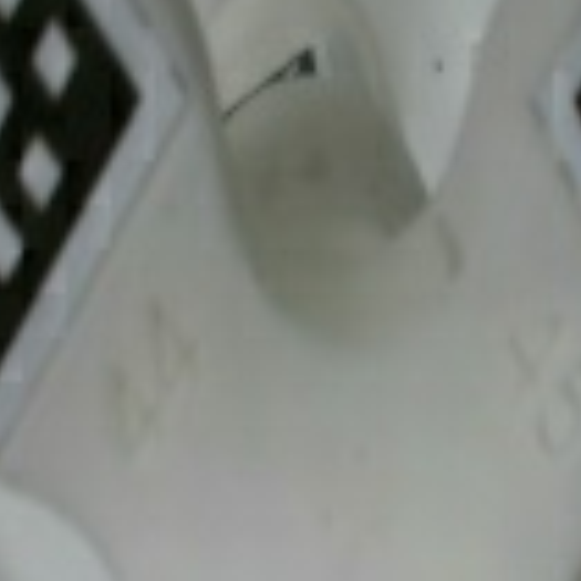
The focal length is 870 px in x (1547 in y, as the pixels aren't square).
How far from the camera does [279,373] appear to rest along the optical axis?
0.253 ft

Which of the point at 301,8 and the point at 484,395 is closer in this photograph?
the point at 484,395

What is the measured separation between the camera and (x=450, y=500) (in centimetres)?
8.1

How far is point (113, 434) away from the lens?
0.077 m

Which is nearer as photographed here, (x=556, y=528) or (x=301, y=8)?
(x=556, y=528)

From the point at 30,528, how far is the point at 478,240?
0.149m

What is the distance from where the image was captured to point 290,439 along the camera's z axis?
0.078 m

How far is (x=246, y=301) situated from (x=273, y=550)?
0.046 ft

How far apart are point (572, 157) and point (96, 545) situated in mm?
46

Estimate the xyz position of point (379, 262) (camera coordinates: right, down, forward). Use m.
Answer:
(0.008, -0.001, 0.082)

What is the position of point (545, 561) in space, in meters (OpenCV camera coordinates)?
(0.024, 0.015, 0.083)

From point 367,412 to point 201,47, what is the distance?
2.3 centimetres

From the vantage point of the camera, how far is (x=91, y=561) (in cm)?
20.3

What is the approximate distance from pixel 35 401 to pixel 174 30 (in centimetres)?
2.2

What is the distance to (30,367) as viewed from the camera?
75 mm

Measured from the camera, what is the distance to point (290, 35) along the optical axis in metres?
0.173

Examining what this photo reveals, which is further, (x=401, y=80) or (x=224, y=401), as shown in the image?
(x=401, y=80)

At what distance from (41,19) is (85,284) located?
0.042 feet

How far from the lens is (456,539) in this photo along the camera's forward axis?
3.21 inches

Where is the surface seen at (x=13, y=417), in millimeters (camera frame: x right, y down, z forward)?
(-24, 6, 76)

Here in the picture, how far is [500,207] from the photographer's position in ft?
0.248
